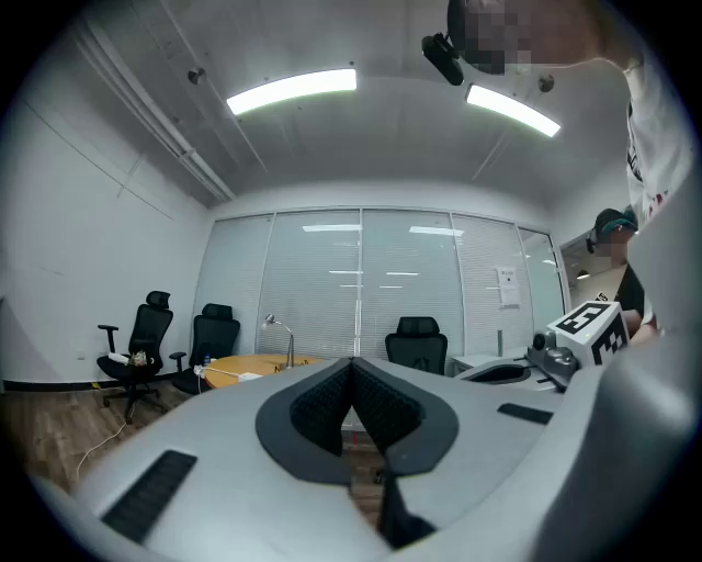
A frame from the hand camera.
Operator: How far is the point at (291, 310) from me, looking through this camera (centimeters)?
Robot: Looks like 164 cm.
Operator: depth from camera for the lamp located at (291, 352)
I need it in centimeters.
Robot: I'd say 106 cm.
Operator: 400 cm: is the point at (202, 259) farther than that from the camera? True or false?
Robot: False
Operator: How far away does the point at (462, 283) sit from the point where this was shot (centimeters)?
Robot: Roughly 157 cm from the viewpoint.
Operator: please estimate depth for the point at (391, 163)
I need it in centimeters.
Robot: About 203 cm.
Operator: Guess how far the point at (225, 322) is from the lens. I need it in centimeters.
Robot: Estimated at 153 cm.
Operator: What's the distance to the point at (333, 249) from the camera position (centimeters)?
Robot: 176 cm from the camera.
